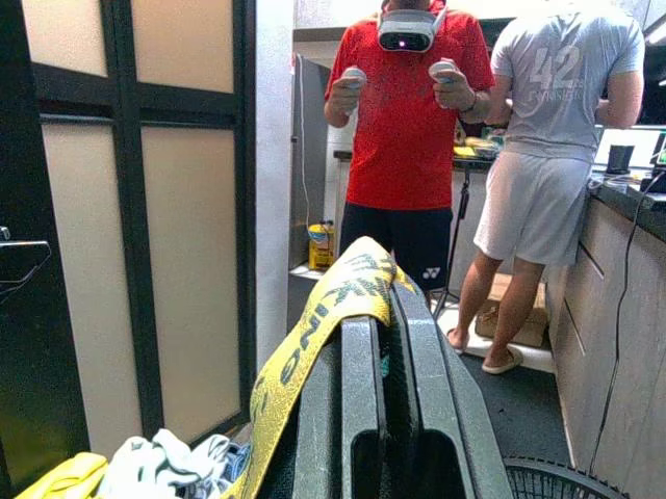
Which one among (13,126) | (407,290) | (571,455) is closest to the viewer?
(407,290)

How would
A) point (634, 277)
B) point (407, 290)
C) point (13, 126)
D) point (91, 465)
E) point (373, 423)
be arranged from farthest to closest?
1. point (634, 277)
2. point (91, 465)
3. point (13, 126)
4. point (407, 290)
5. point (373, 423)

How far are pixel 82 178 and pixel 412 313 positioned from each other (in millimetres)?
859

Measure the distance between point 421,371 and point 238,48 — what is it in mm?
1123

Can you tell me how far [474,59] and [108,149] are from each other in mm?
995

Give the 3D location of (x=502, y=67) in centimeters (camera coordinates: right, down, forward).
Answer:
(58.2, -62.4, 143.0)

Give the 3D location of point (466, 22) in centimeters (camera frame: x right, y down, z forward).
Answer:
(37.7, -63.7, 116.9)

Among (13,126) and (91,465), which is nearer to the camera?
(13,126)

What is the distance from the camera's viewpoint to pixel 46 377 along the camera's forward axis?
463 millimetres

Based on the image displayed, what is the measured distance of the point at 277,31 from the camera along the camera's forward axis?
3.805 feet

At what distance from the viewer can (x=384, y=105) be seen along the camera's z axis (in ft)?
4.006

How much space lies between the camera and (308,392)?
0.072m

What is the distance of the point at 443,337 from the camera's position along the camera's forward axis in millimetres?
83

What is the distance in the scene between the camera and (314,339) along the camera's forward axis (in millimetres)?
82

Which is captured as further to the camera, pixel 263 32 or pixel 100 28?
pixel 263 32

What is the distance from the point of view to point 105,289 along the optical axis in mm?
856

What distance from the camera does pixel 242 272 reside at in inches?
46.96

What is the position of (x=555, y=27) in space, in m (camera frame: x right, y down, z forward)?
(0.702, -0.699, 1.311)

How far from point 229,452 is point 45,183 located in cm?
34.6

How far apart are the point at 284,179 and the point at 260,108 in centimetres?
23.9

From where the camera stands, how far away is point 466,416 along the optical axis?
6.9 cm

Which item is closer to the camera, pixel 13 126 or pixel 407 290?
pixel 407 290

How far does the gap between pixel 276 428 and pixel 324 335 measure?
19mm
